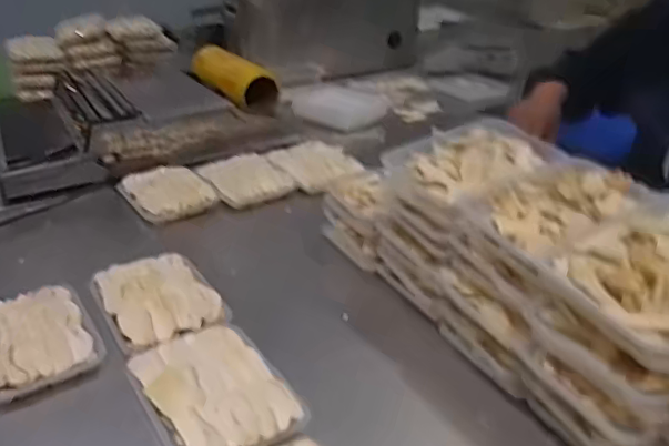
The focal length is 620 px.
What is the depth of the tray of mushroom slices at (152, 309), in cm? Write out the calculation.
Edges: (105, 320), (211, 285)
Actual size ≈ 13.6 cm
Apparent size = sqrt((211 - 105)^2 + (320 - 285)^2) = 112 px
Distance from the camera = focal length * actual size / apparent size = 620 * 13.6 / 112 = 75.3 cm
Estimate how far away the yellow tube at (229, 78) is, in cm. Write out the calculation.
Edges: (191, 57), (276, 100)
Actual size ≈ 21.1 cm
Apparent size = sqrt((276 - 191)^2 + (100 - 57)^2) = 95 px
Distance from the camera = focal length * actual size / apparent size = 620 * 21.1 / 95 = 137.7 cm
